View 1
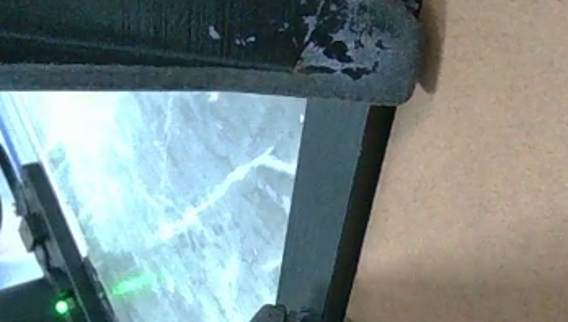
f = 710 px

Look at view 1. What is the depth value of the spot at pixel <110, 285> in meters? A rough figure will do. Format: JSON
{"value_m": 0.38}

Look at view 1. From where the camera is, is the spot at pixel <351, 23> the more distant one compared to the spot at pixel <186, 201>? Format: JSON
{"value": false}

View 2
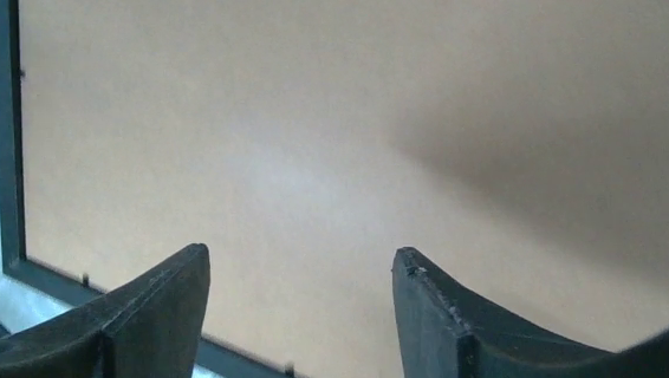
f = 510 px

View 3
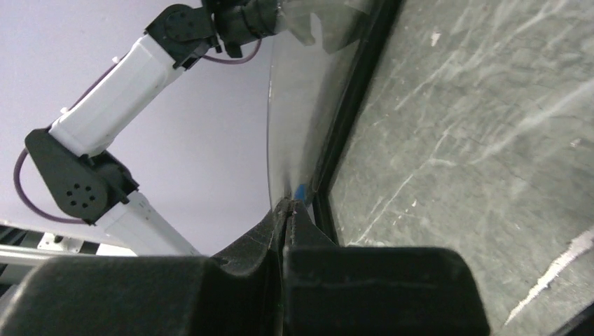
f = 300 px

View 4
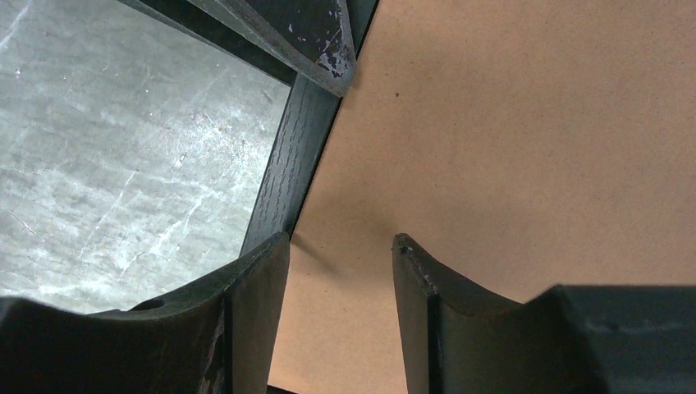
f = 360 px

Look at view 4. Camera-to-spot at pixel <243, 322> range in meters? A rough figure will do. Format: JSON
{"value_m": 0.09}

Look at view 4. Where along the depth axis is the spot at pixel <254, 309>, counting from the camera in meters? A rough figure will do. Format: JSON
{"value_m": 0.10}

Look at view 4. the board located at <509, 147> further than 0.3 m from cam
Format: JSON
{"value": false}

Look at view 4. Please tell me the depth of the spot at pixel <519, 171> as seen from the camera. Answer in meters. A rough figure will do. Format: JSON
{"value_m": 0.15}

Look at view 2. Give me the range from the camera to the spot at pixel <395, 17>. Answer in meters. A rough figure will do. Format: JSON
{"value_m": 0.20}

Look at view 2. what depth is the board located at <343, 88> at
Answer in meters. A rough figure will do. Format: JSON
{"value_m": 0.21}

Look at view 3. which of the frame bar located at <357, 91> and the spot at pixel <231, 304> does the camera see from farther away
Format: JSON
{"value": "frame bar located at <357, 91>"}

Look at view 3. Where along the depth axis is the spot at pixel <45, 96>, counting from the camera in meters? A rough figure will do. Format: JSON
{"value_m": 0.59}

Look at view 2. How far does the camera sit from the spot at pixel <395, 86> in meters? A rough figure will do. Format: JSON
{"value_m": 0.21}

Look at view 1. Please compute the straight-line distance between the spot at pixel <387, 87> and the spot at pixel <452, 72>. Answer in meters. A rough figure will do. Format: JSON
{"value_m": 0.01}

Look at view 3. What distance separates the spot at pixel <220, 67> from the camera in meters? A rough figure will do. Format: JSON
{"value_m": 0.57}

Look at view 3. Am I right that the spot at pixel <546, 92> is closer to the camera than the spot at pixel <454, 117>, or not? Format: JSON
{"value": true}

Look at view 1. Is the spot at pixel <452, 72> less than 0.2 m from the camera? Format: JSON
{"value": true}

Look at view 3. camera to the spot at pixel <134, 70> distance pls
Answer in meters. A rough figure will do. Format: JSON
{"value_m": 0.39}

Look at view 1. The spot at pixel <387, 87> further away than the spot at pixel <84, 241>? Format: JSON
{"value": false}

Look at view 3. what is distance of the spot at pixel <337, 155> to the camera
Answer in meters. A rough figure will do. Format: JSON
{"value_m": 0.43}

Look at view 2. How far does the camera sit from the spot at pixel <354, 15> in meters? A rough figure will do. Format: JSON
{"value_m": 0.21}

